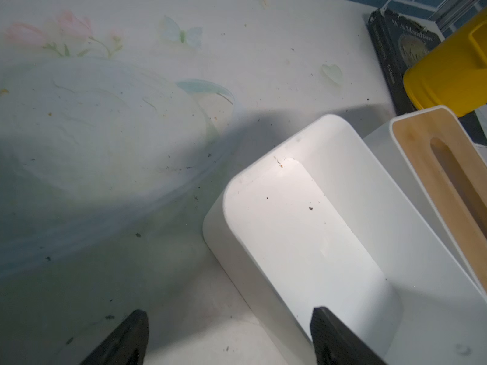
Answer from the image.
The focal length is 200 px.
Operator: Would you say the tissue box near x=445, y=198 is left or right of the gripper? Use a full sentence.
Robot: The tissue box near x=445, y=198 lies to the gripper's right.
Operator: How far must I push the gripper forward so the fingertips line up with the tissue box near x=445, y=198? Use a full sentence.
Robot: Moving straight along its axis, the tool tip reaches the level of the tissue box near x=445, y=198 after 8.6cm.
